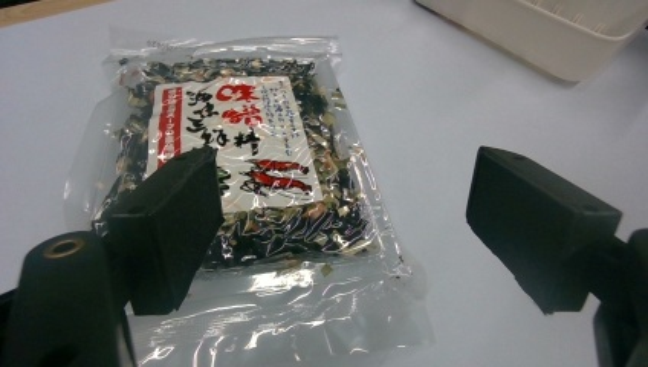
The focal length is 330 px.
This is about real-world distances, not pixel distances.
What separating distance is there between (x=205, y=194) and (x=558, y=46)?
1.159 ft

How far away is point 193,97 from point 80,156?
81 mm

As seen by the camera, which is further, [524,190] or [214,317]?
[214,317]

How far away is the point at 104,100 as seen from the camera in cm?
23.7

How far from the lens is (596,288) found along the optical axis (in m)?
0.069

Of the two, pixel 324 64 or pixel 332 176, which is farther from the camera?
pixel 324 64

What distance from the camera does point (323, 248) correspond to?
7.19 inches

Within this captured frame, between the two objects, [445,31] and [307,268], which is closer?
[307,268]

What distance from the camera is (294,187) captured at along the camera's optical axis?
201 millimetres

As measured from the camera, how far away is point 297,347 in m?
0.157

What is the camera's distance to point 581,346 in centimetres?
17.6

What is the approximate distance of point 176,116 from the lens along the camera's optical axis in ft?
0.723

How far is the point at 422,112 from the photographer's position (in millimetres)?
276

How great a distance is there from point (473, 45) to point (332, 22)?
0.151 meters

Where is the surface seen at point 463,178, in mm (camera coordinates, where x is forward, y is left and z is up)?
(237, -100, 4)

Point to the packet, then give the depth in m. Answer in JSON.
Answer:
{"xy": [251, 167], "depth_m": 0.204}

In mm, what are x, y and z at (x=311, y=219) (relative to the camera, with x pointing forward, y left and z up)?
(191, 7, -21)

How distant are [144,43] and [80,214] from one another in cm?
17.5
